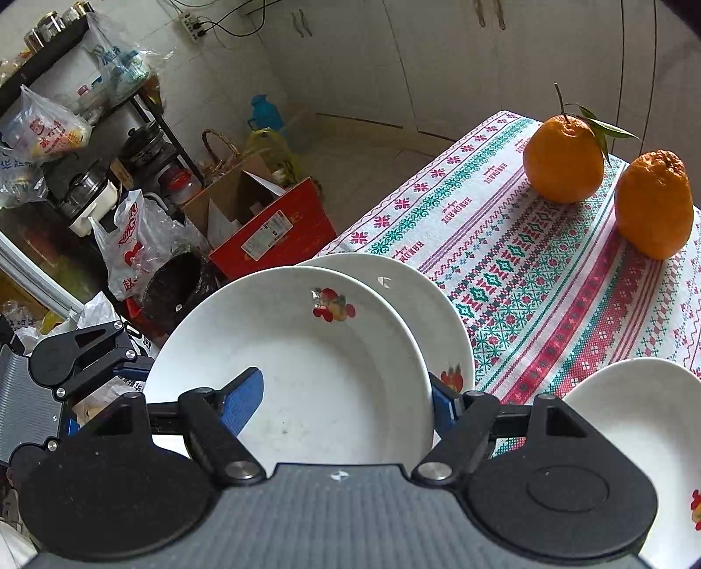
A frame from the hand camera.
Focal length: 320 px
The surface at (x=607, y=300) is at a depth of eighteen centimetres.
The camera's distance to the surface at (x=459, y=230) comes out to twenty-six centimetres.
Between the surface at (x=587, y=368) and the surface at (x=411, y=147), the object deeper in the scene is the surface at (x=411, y=147).
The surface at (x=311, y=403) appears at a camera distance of sixteen centimetres.
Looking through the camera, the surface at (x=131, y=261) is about ninety-nine centimetres away.
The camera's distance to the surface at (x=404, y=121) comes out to one hundred sixteen centimetres.
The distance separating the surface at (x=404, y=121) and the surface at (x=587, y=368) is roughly one hundred twenty-six centimetres.
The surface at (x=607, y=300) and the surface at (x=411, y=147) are one hundred twenty-five centimetres apart.
